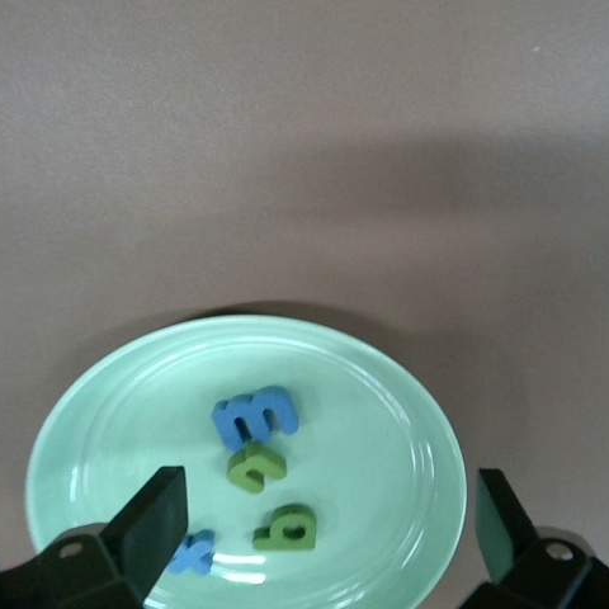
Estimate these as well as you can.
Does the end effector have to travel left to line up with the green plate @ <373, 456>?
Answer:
no
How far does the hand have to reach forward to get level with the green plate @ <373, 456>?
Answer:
Looks like 8.6 centimeters.
